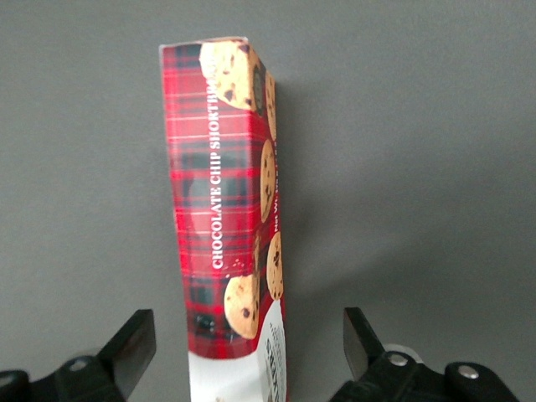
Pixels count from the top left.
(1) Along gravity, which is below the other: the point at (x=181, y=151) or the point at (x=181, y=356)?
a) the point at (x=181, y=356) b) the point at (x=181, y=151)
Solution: a) the point at (x=181, y=356)
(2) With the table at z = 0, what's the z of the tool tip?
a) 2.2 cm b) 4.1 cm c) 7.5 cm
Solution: c) 7.5 cm
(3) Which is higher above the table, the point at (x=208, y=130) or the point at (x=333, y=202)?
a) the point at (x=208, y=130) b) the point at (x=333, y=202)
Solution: a) the point at (x=208, y=130)
